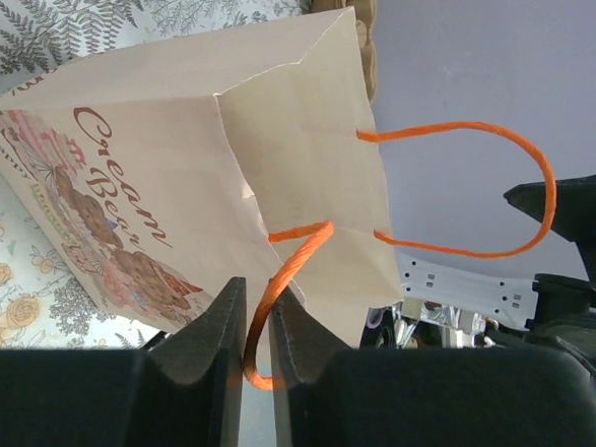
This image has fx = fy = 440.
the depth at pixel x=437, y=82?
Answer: Roughly 75.9cm
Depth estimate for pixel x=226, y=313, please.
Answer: Roughly 10.5cm
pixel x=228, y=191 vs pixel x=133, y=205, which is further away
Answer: Pixel x=133, y=205
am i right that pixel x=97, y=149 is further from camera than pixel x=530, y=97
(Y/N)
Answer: N
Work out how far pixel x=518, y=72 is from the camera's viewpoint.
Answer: Roughly 69.2cm
